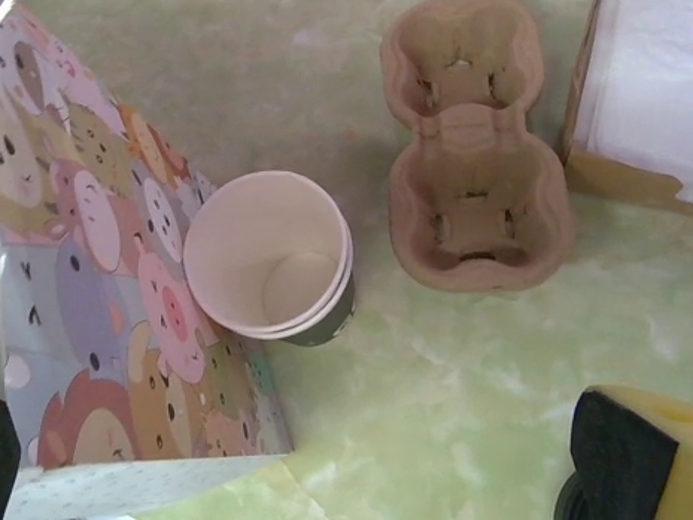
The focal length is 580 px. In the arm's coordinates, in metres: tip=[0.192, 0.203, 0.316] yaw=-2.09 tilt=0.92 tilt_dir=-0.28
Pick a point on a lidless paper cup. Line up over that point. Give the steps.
Lidless paper cup: at (271, 260)
Going straight down, the gripper lands at: (445, 453)
Error right in the image ≈ -0.097 m
Error up in the image ≈ 0.125 m
Image right, in the arm's axes = (cos(yaw), sin(yaw)) = (cos(-2.09), sin(-2.09)) = (-0.496, -0.868)
Image up, in the arm's axes = (-sin(yaw), cos(yaw)) = (0.868, -0.496)
Move = error right × image right + error up × image up = -0.097 × (-0.496, -0.868) + 0.125 × (0.868, -0.496) = (0.157, 0.022) m
Goal = tip + move = (0.192, 0.203) + (0.157, 0.022) = (0.349, 0.225) m
Length of the move = √(0.157² + 0.022²) = 0.159 m
Lined up before moving (within 0.02 m)? 0.159 ≥ 0.02, so no
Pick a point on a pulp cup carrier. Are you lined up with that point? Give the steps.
Pulp cup carrier: at (473, 148)
Going straight down, the gripper lands at: (445, 453)
Error right in the image ≈ 0.045 m
Error up in the image ≈ 0.177 m
Image right, in the arm's axes = (cos(yaw), sin(yaw)) = (cos(-2.09), sin(-2.09)) = (-0.496, -0.868)
Image up, in the arm's axes = (-sin(yaw), cos(yaw)) = (0.868, -0.496)
Move = error right × image right + error up × image up = 0.045 × (-0.496, -0.868) + 0.177 × (0.868, -0.496) = (0.131, -0.127) m
Goal = tip + move = (0.192, 0.203) + (0.131, -0.127) = (0.323, 0.076) m
Length of the move = √(0.131² + (-0.127)²) = 0.182 m
Lined up (within 0.02 m)? 0.182 ≥ 0.02, so no
